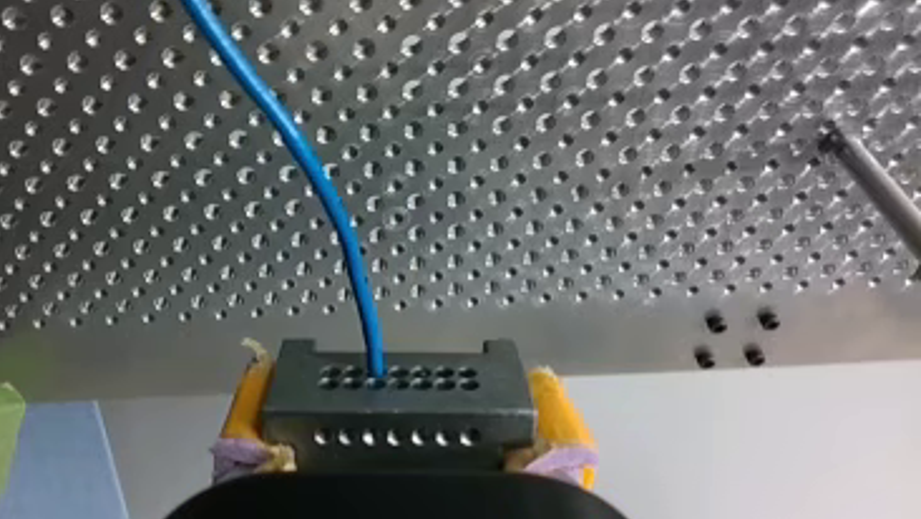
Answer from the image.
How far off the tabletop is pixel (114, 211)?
Its height is 0.0 centimetres.
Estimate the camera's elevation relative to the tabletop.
It's 30.3 centimetres up.
